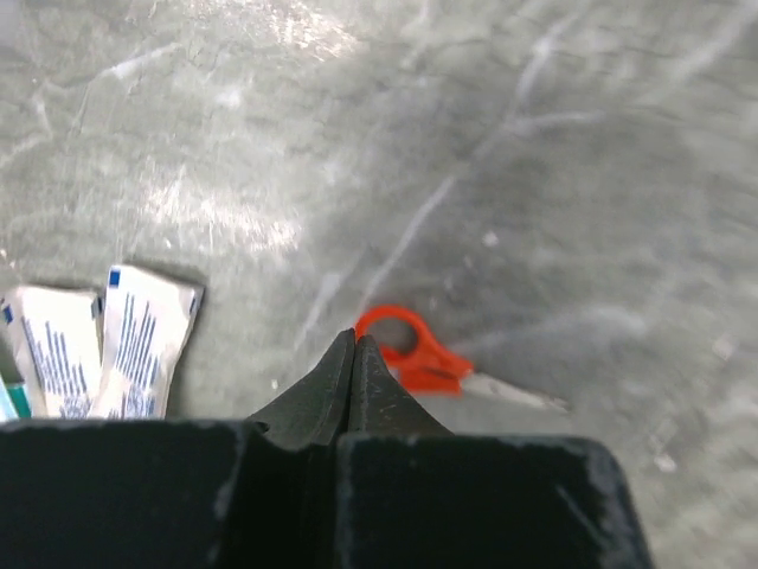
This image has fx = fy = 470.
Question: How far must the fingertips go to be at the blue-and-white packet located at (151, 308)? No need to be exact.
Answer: Approximately 7 centimetres.

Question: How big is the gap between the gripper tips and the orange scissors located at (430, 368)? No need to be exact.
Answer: About 3 centimetres.

